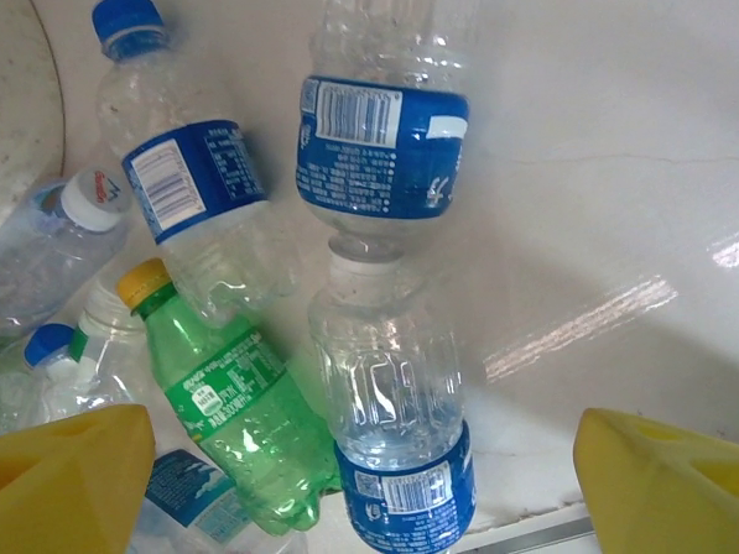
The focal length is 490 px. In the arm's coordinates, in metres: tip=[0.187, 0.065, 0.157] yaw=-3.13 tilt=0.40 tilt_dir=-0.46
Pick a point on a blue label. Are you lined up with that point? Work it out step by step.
Blue label: at (407, 510)
Where the gripper would land: (474, 245)
Offset right in the picture ≈ -0.012 m
Offset up in the picture ≈ -0.101 m
Picture right, in the arm's axes = (cos(yaw), sin(yaw)) = (cos(-3.13), sin(-3.13)) = (-1.000, -0.012)
Picture up, in the arm's axes = (-sin(yaw), cos(yaw)) = (0.012, -1.000)
Move = offset right * picture right + offset up * picture up = -0.012 * (-1.000, -0.012) + (-0.101) * (0.012, -1.000) = (0.011, 0.101) m
Goal = tip + move = (0.187, 0.065) + (0.011, 0.101) = (0.198, 0.166) m
Distance to move = sqrt(0.011^2 + 0.101^2) = 0.102 m
Lined up (within 0.02 m)? 0.102 >= 0.02, so no
